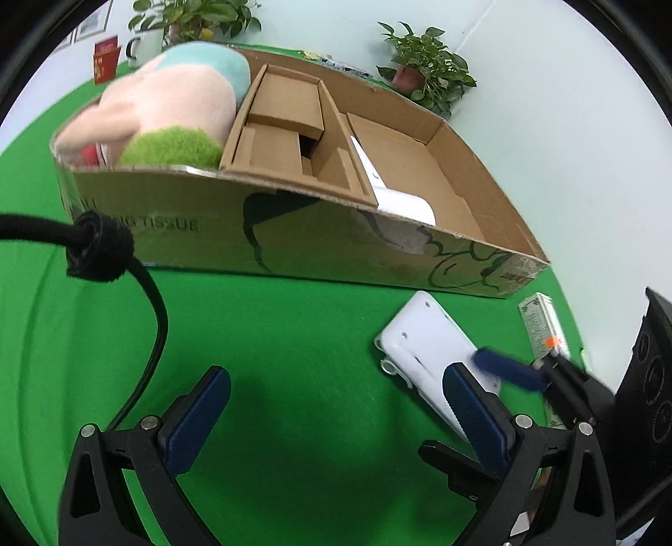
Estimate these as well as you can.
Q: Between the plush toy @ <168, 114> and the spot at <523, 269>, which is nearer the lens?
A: plush toy @ <168, 114>
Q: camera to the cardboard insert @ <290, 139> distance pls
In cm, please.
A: 18
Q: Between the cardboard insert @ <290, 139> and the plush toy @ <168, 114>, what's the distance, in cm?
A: 12
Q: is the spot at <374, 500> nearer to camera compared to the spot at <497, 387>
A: yes
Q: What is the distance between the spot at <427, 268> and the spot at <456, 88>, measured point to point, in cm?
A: 106
